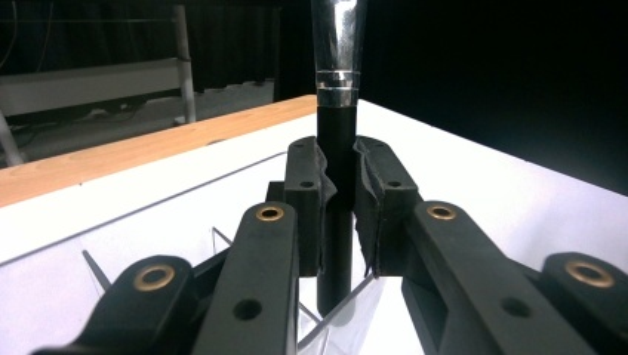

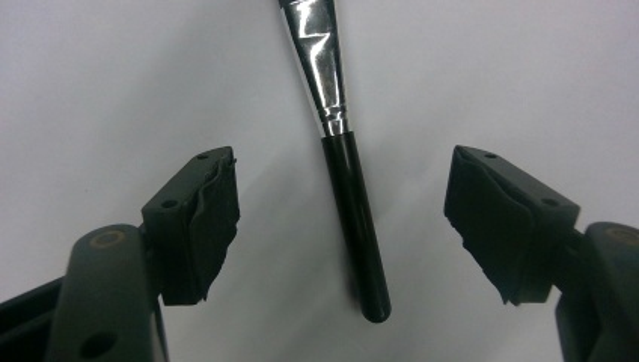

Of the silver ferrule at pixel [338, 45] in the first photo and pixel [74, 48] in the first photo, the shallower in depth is the silver ferrule at pixel [338, 45] in the first photo.
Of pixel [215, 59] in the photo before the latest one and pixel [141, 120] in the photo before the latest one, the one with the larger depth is pixel [215, 59] in the photo before the latest one.
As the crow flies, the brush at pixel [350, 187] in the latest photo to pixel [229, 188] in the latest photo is 45 mm.
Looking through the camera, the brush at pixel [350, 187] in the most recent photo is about 121 mm away.
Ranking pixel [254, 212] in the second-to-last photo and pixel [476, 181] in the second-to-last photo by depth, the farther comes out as pixel [476, 181] in the second-to-last photo.
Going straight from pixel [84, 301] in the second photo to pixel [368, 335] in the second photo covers 117 mm.
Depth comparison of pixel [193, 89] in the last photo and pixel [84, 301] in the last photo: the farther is pixel [193, 89] in the last photo.
